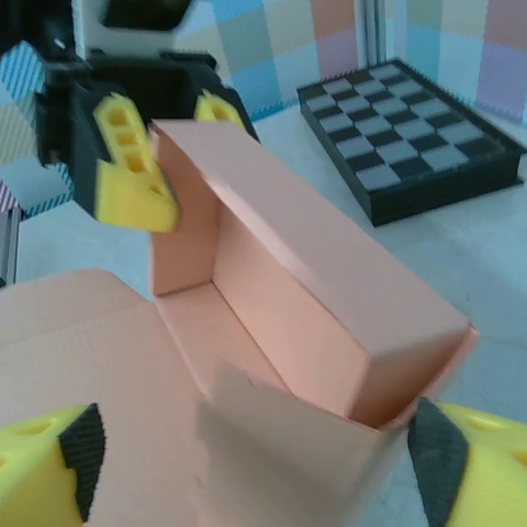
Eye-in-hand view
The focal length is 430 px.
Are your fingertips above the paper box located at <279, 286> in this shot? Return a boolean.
False.
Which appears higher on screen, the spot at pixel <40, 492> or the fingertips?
The fingertips are higher in the photo.
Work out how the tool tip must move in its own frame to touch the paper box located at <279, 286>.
It's 1.1 centimeters to the right, 2.0 centimeters down and 9.9 centimeters forward.
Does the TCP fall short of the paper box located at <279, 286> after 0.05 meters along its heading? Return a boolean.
true
